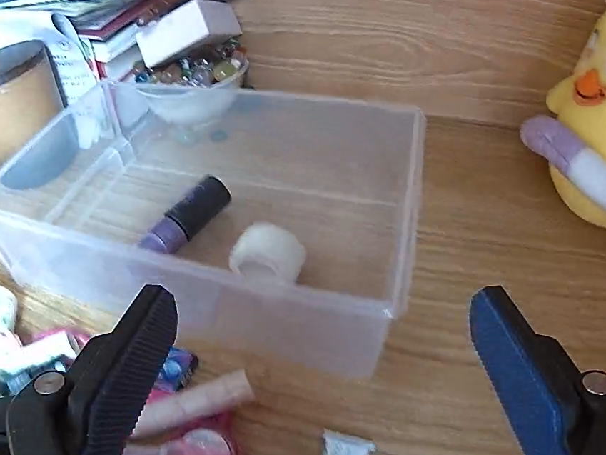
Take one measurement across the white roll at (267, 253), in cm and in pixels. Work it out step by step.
Physical span ~ 3.9 cm
Edges: (237, 240), (300, 268)
Apparent span = sqrt((300 - 237)**2 + (268 - 240)**2) = 69 px
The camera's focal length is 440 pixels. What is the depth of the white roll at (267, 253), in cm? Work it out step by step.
Distance from the camera = focal length * physical span / apparent span = 440 * 3.9 / 69 = 24.9 cm
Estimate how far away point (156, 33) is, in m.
0.36
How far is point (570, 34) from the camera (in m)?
0.33
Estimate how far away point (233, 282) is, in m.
0.18
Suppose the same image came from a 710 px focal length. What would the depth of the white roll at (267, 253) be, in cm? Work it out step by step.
Distance from the camera = focal length * physical span / apparent span = 710 * 3.9 / 69 = 40.1 cm
